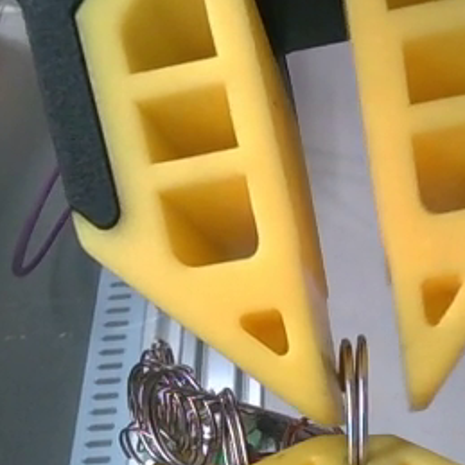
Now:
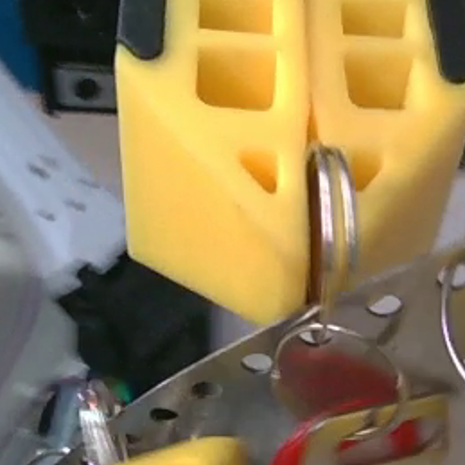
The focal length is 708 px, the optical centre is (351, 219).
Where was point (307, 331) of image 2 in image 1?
moved
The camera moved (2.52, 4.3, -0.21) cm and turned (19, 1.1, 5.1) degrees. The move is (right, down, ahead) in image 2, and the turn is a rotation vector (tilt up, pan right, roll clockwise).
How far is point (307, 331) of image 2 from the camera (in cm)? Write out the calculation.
Match in image 1: it moved, so can't triangulate
Estimated depth ≈ 8.7 cm
